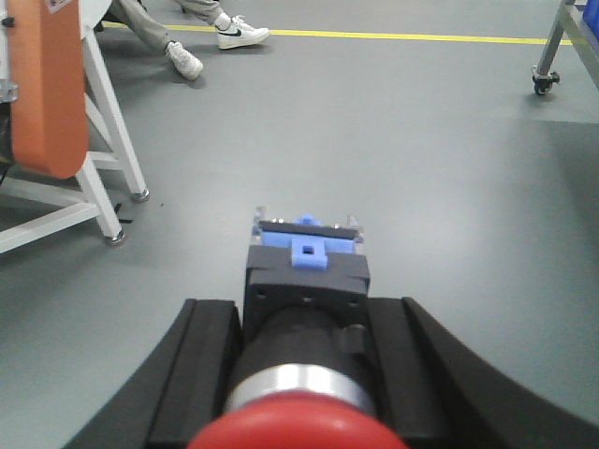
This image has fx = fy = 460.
Q1. What depth does the camera see the red cap located at (300, 425) at in meters? Reply in plain English.
A1. 0.07 meters, roughly.

Q2. Along the viewing direction, how far away is the point at (360, 26) in meters? Reply in plain English.
A2. That's 2.59 meters.

Q3. From the camera, how far is the point at (581, 112) in meters? Reply in plain English.
A3. 1.96 meters from the camera.

